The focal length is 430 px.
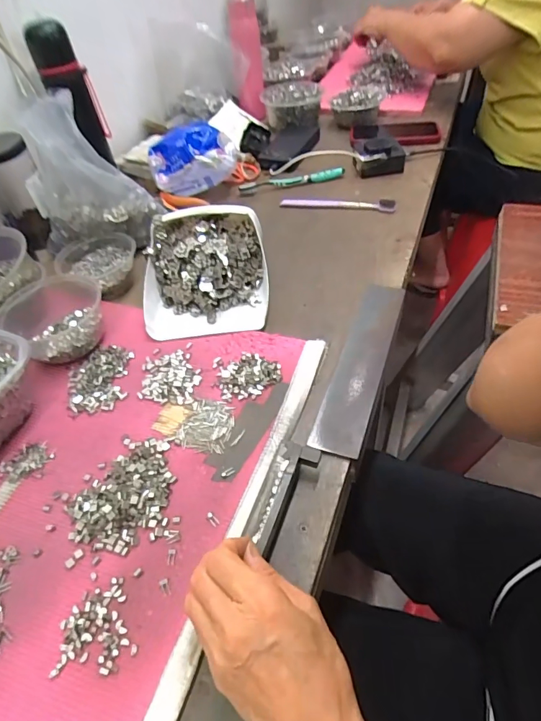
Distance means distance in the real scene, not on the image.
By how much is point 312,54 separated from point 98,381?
3.573ft

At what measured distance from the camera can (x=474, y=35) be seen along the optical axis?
81.9 centimetres

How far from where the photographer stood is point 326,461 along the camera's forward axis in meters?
0.402

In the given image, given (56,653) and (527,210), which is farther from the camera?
(527,210)

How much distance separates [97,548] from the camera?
35.7 cm

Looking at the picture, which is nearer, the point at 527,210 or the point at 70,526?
the point at 70,526

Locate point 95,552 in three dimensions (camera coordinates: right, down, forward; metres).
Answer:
(-0.145, 0.159, 0.355)

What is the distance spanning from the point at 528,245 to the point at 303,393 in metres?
0.448

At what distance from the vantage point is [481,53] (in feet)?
2.789

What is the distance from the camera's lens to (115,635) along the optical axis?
1.027 feet

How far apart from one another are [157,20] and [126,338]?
72.7 centimetres

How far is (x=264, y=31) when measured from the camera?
3.724 feet

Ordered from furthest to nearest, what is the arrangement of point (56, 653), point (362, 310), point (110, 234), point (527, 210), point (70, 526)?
point (527, 210) > point (110, 234) > point (362, 310) > point (70, 526) > point (56, 653)

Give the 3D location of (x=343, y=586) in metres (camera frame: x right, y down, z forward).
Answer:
(0.162, 0.500, 0.952)

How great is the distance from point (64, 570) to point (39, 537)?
0.139 feet

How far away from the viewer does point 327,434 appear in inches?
16.14

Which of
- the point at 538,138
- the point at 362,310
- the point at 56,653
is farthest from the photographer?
the point at 538,138

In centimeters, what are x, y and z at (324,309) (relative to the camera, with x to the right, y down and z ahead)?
(6.8, -6.4, 53.4)

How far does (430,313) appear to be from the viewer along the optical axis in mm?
1370

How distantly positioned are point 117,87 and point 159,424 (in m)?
0.983

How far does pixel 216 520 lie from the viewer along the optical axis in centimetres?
36.2

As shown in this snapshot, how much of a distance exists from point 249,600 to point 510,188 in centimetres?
104.7
